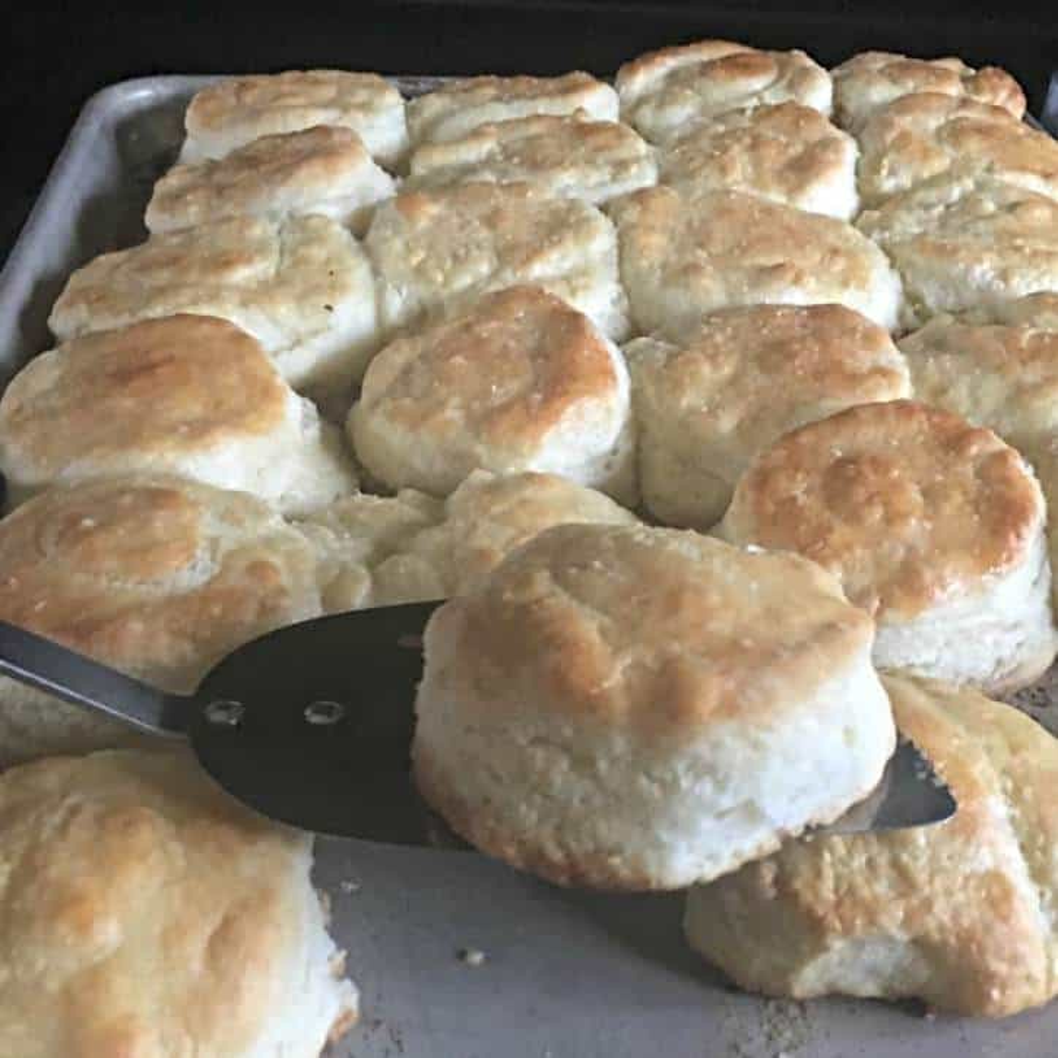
the spatula blade near (358,731) estimated length: 12 cm.
width (the biscuit near (645,705)): 7 cm.
est. distance the biscuit near (645,705) to the spatula blade near (358,731): 5 cm.
depth of the biscuit near (645,705): 31 cm.
distance camera to the spatula blade near (358,731): 34 cm.
